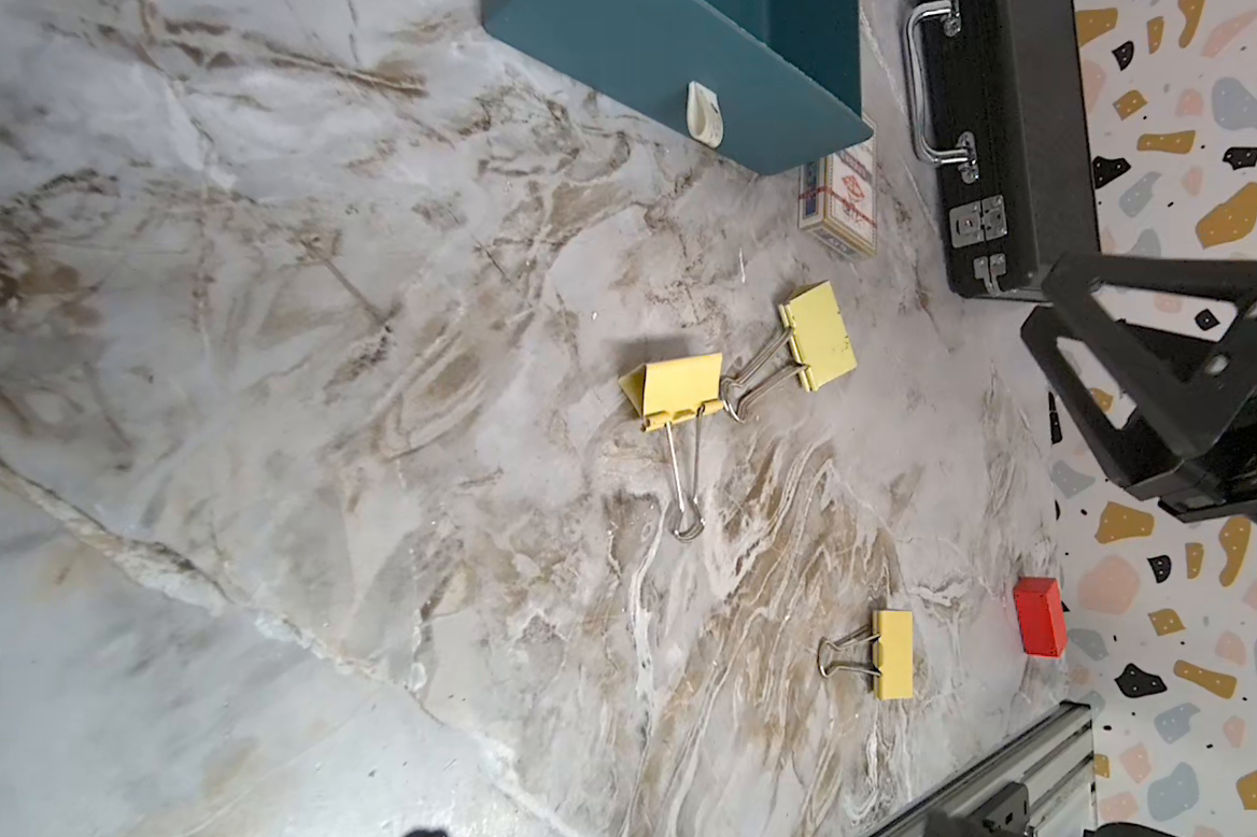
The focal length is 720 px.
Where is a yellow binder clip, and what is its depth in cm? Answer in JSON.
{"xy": [673, 388], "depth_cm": 32.3}
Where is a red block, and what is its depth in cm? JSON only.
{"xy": [1039, 604], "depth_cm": 62.9}
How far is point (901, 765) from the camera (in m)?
0.476
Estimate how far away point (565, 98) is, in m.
0.310
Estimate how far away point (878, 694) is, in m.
0.446
